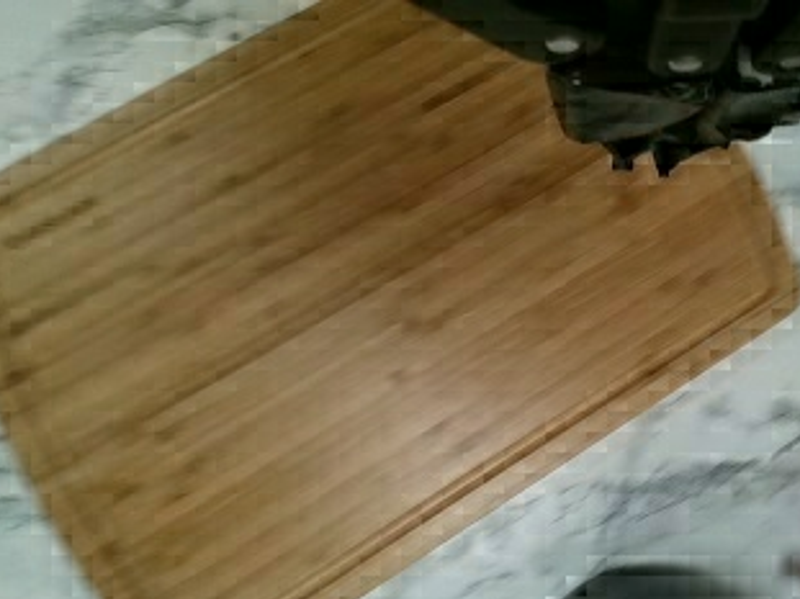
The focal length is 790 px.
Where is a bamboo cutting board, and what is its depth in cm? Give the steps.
Position in the image: (327, 296)
Endpoints: (242, 44), (489, 507)
Span in the image = √((489 − 242)² + (507 − 44)²) = 525 px
Physical span ≈ 29.4 cm
Depth = focal length × physical span / span in the image = 790 × 29.4 / 525 = 44.2 cm
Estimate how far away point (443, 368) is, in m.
0.432
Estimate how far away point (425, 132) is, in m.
0.452
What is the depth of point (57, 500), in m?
0.406
